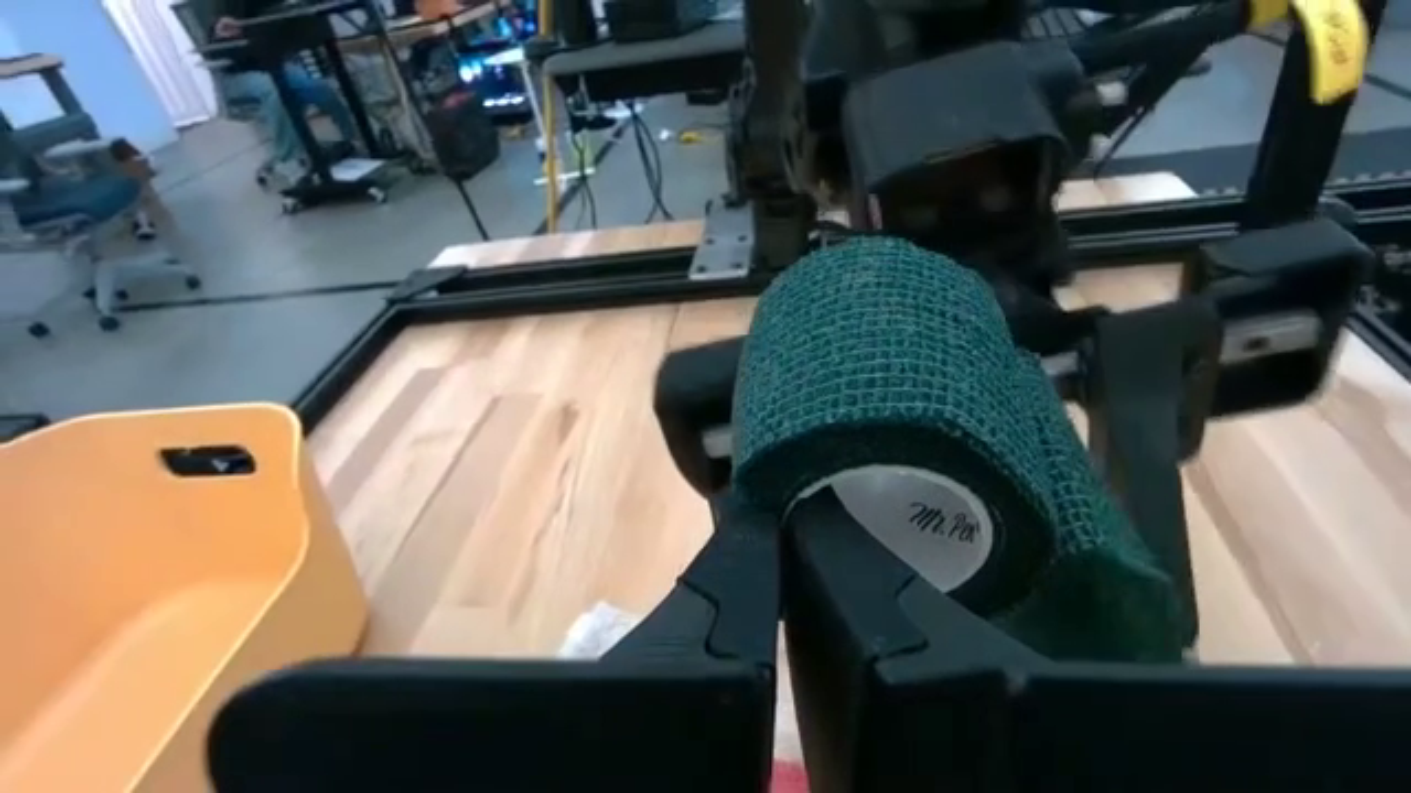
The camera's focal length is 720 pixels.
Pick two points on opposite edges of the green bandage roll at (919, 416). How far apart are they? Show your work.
Physical span ≈ 7.3 cm
Endpoints: (750, 328), (1131, 527)
Span in the image = √((1131 - 750)² + (527 - 328)²) = 430 px
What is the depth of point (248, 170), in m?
4.69
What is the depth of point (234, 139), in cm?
465.7
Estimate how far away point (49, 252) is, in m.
3.69
